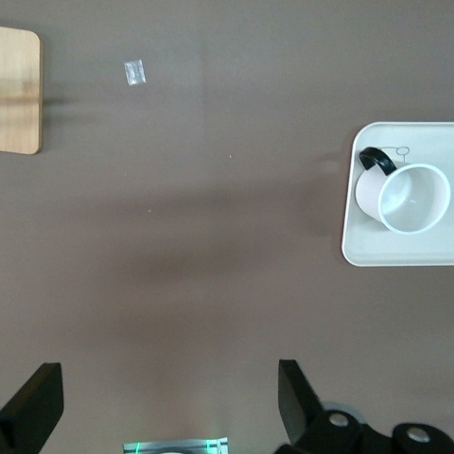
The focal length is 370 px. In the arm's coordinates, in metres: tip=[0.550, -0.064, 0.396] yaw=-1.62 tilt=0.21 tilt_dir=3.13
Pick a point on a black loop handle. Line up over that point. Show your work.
Black loop handle: at (373, 156)
Spot straight below the gripper: (186, 193)
Error right in the picture ≈ 0.247 m
Error up in the picture ≈ 0.056 m
Picture right, in the arm's axes = (cos(yaw), sin(yaw)) = (cos(-1.62), sin(-1.62)) = (-0.049, -0.999)
Picture up, in the arm's axes = (-sin(yaw), cos(yaw)) = (0.999, -0.049)
Move = error right × picture right + error up × picture up = 0.247 × (-0.049, -0.999) + 0.056 × (0.999, -0.049) = (0.044, -0.249) m
New position = tip + move = (0.550, -0.064) + (0.044, -0.249) = (0.594, -0.313) m
Distance to move = √(0.044² + (-0.249)²) = 0.253 m
Lined up already (within 0.02 m)? 0.253 ≥ 0.02, so no
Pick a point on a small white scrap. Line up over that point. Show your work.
Small white scrap: at (134, 71)
Spot straight below the gripper: (186, 193)
Error right in the picture ≈ -0.066 m
Error up in the picture ≈ 0.170 m
Picture right, in the arm's axes = (cos(yaw), sin(yaw)) = (cos(-1.62), sin(-1.62)) = (-0.049, -0.999)
Picture up, in the arm's axes = (-sin(yaw), cos(yaw)) = (0.999, -0.049)
Move = error right × picture right + error up × picture up = -0.066 × (-0.049, -0.999) + 0.170 × (0.999, -0.049) = (0.173, 0.058) m
New position = tip + move = (0.550, -0.064) + (0.173, 0.058) = (0.723, -0.006) m
Distance to move = √(0.173² + 0.058²) = 0.182 m
Lined up already (within 0.02 m)? 0.182 ≥ 0.02, so no
